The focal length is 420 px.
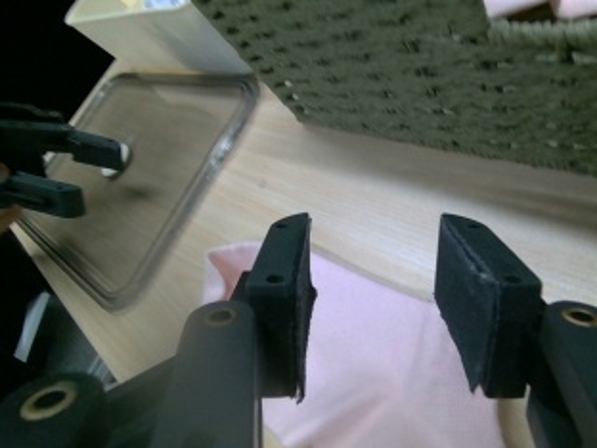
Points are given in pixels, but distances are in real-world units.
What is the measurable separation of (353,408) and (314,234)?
91 millimetres

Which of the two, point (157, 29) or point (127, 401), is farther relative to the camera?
point (157, 29)

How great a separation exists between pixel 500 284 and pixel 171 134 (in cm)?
34.8

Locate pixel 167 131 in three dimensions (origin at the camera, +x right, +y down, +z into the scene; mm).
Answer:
(-115, -83, 381)

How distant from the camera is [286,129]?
28.3 cm

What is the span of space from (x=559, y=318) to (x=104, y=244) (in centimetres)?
35.1

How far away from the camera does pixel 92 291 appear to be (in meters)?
0.324

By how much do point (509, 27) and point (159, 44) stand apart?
33.5cm

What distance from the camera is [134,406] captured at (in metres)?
0.063

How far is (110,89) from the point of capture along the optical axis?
51.7 centimetres

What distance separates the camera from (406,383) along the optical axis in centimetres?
16.3

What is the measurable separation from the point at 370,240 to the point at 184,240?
14.5 centimetres

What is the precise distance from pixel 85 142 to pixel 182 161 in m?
0.070

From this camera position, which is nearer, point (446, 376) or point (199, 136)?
point (446, 376)

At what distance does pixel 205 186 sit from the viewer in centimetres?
30.7

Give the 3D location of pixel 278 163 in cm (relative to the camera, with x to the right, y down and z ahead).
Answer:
(-1.2, -3.9, 27.1)

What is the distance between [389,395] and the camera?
0.541 ft

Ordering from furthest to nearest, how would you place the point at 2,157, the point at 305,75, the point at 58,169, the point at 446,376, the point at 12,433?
the point at 58,169 → the point at 2,157 → the point at 305,75 → the point at 446,376 → the point at 12,433

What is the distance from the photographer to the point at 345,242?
0.696 ft

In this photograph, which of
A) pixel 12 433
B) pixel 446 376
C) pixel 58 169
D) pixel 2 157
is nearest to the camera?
pixel 12 433

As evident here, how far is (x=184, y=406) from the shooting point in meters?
0.053

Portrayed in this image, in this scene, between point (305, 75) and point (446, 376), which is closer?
point (446, 376)

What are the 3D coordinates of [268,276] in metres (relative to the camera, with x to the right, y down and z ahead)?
(-0.005, 0.010, 0.077)
